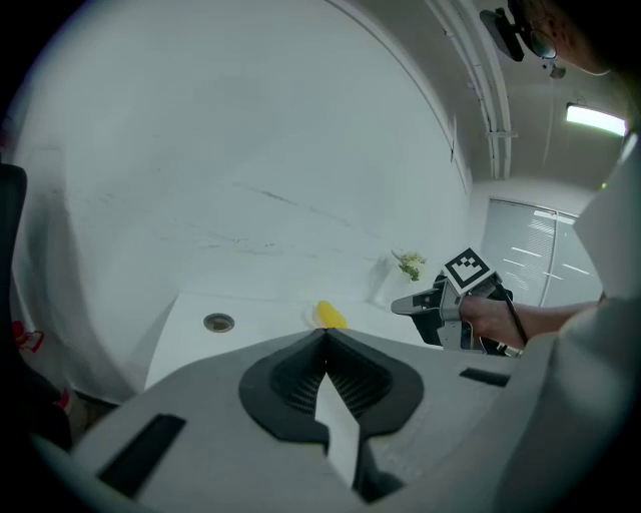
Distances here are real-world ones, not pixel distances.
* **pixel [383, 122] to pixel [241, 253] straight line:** 76.4 cm
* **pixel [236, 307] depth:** 37.1 cm
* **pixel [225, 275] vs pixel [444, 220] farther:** pixel [444, 220]
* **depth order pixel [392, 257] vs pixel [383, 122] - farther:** pixel [392, 257]
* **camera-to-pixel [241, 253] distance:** 39.0 cm
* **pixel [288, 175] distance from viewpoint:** 39.6 cm
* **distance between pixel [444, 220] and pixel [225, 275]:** 155.0 cm
